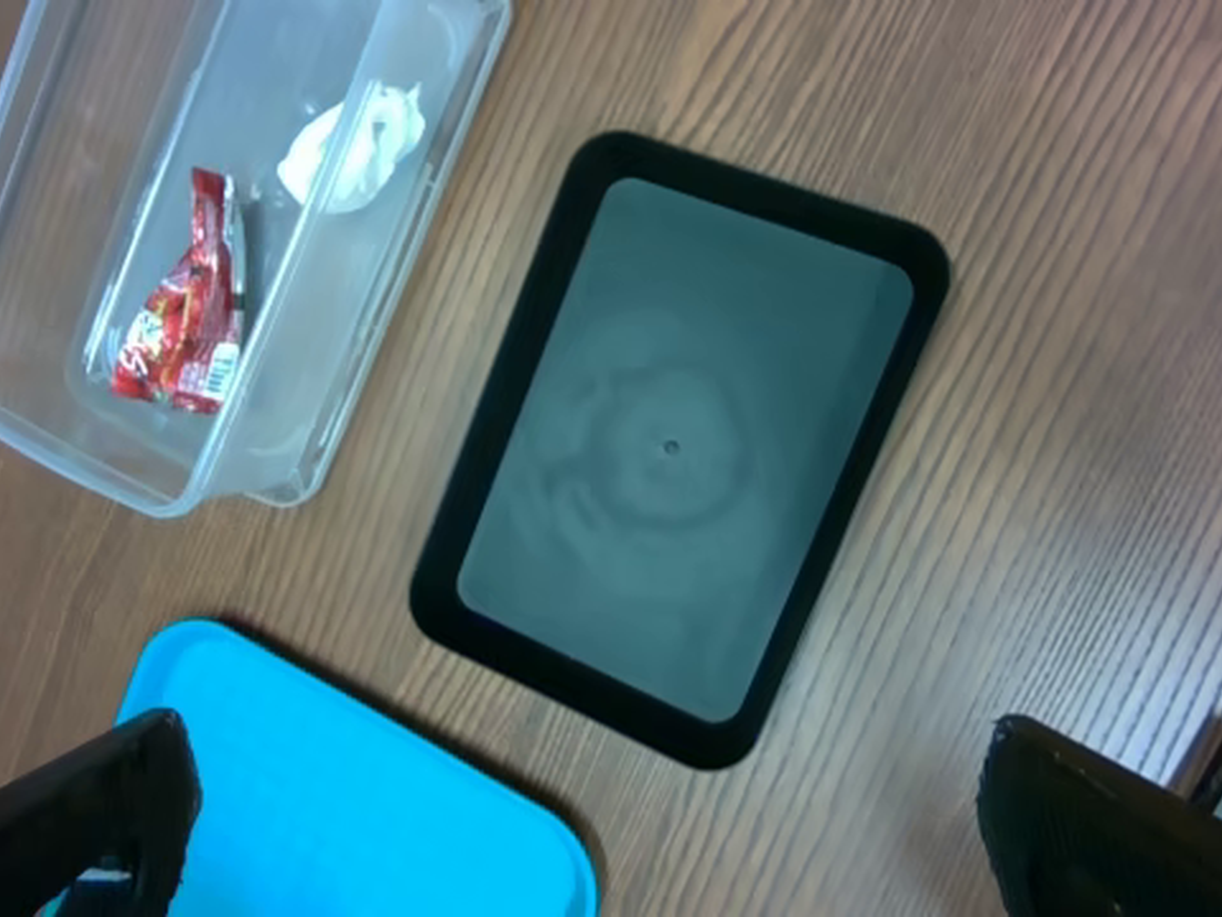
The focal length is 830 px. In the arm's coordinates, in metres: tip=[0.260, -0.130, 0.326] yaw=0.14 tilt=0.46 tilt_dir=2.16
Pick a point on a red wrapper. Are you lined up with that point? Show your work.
Red wrapper: pixel (179, 352)
Where the gripper would land: (723, 515)
Error right in the image ≈ -0.297 m
Error up in the image ≈ 0.084 m
Image right, in the arm's axes = (cos(yaw), sin(yaw)) = (cos(0.14), sin(0.14)) = (0.990, 0.140)
Image up, in the arm's axes = (-sin(yaw), cos(yaw)) = (-0.140, 0.990)
Move = error right × image right + error up × image up = -0.297 × (0.990, 0.140) + 0.084 × (-0.140, 0.990) = (-0.306, 0.042) m
Goal = tip + move = (0.260, -0.130) + (-0.306, 0.042) = (-0.046, -0.088) m
Distance to move = √((-0.306)² + 0.042²) = 0.309 m
Lined up (within 0.02 m)? 0.309 ≥ 0.02, so no
